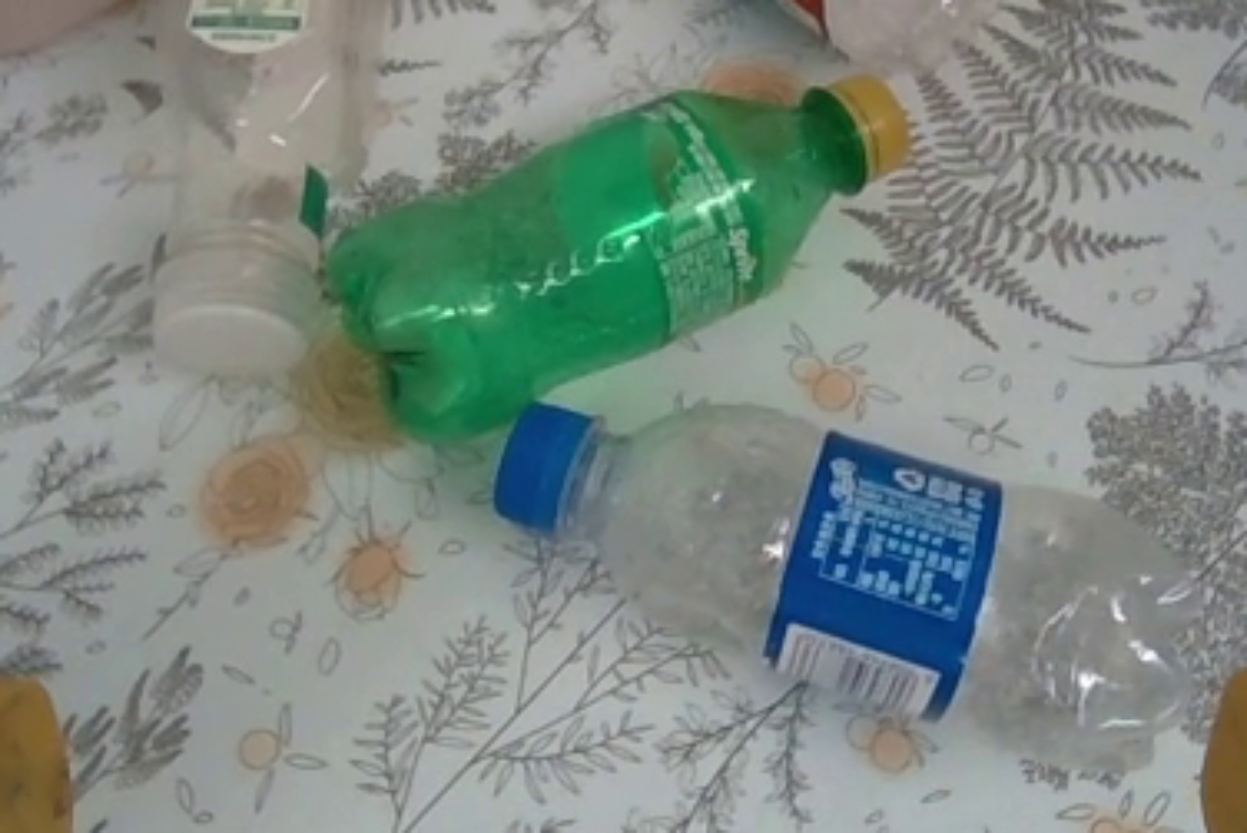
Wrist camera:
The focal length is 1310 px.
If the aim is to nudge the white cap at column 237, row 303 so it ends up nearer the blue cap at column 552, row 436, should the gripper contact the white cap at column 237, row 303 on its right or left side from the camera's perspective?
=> left
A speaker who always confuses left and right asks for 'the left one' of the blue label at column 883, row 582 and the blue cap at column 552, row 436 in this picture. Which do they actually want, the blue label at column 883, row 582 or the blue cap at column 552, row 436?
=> the blue label
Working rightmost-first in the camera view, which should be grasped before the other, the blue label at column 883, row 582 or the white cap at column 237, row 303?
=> the blue label
